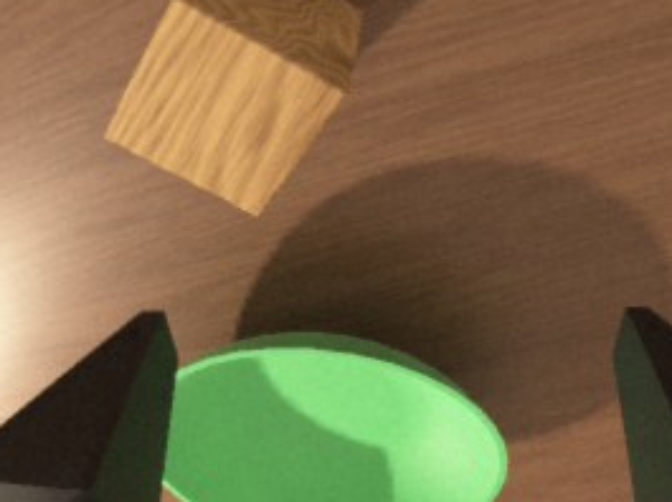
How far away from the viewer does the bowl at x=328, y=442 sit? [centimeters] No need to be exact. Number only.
34

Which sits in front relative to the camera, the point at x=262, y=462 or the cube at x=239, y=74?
cube at x=239, y=74

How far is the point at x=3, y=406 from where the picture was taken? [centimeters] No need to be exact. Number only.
35

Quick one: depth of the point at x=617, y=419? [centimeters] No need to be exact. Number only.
32

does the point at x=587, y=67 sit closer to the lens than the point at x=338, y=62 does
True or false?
false

